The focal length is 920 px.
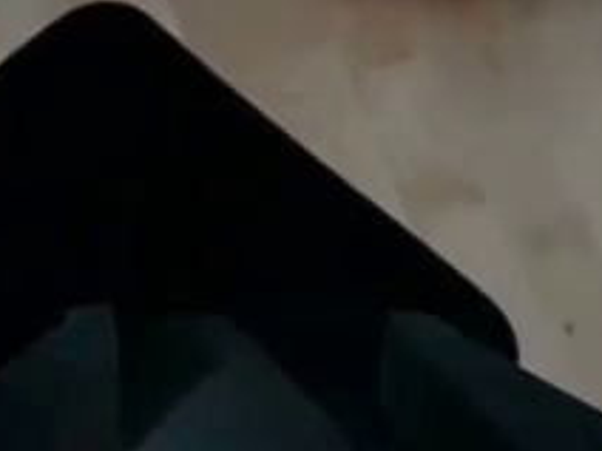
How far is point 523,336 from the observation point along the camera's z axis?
1.798 ft

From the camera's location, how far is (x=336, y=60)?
65.5 centimetres

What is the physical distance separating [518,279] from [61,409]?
51.0 cm

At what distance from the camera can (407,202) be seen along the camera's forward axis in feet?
1.95

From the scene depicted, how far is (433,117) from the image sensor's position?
627 mm

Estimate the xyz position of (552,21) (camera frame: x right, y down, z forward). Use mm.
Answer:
(169, -141, 665)

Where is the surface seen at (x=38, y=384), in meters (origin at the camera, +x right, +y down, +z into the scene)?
(-0.024, 0.015, 0.082)

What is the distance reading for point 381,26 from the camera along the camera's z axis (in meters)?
0.67

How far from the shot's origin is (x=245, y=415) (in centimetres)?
50.2

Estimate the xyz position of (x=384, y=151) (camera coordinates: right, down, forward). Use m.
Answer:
(0.051, -0.048, 0.615)

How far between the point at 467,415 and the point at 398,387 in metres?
0.02

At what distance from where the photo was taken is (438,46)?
0.66 meters

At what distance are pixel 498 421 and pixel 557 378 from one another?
47.5 cm

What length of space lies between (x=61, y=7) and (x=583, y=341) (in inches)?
16.44

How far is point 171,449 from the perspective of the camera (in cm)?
49.6

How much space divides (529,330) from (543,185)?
3.92 inches

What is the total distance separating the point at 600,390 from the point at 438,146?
0.589 feet

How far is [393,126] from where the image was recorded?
24.61 inches
